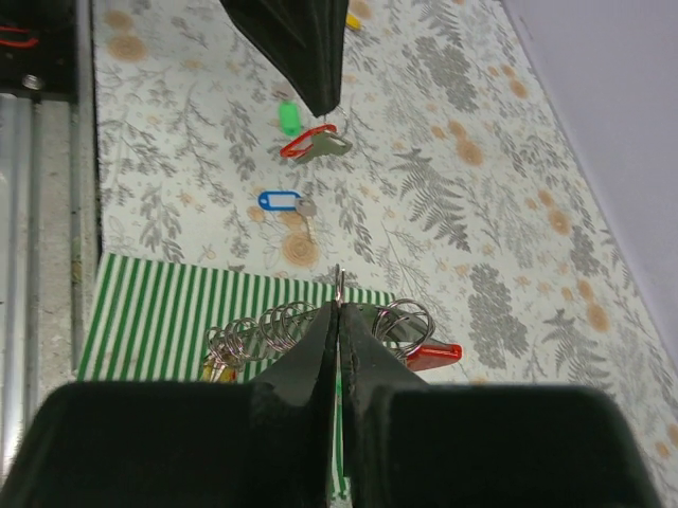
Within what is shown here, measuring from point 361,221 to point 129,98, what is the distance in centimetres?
27.7

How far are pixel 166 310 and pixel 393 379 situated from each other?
1.045ft

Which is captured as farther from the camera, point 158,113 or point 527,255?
point 527,255

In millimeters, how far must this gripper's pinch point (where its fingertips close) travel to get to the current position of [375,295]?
288

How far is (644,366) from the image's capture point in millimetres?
567

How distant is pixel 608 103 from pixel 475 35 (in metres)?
0.253

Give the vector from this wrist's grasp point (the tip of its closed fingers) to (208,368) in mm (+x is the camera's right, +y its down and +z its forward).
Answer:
(-112, 74, 197)

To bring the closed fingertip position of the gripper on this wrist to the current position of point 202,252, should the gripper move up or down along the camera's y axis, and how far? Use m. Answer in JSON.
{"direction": "up", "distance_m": 0.025}

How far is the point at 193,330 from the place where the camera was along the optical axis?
1.171 feet

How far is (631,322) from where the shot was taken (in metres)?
0.594

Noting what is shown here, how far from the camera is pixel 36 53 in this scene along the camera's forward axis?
1.293ft

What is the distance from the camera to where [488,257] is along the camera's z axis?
532 millimetres

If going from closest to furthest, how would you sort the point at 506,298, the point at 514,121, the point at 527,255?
the point at 506,298
the point at 527,255
the point at 514,121

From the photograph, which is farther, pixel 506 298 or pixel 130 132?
pixel 506 298

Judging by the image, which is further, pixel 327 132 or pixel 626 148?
pixel 626 148

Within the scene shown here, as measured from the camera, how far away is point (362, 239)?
1.537 feet

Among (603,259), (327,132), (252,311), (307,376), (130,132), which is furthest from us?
(603,259)

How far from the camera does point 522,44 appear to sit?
784 mm

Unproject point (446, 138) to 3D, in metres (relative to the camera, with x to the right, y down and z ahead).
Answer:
(0.148, -0.172, 0.591)

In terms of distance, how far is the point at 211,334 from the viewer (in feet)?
1.184

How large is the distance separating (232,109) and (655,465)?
66.5 cm

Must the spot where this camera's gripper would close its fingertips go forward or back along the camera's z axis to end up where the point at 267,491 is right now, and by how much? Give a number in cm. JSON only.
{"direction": "back", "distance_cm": 11.5}

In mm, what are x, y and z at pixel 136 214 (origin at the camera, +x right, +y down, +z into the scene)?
(-192, -41, 383)

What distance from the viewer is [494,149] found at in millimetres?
622

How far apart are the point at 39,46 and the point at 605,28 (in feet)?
2.610

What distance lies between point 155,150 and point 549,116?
0.645m

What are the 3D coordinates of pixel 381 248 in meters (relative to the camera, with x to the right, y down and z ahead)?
(0.045, -0.012, 0.474)
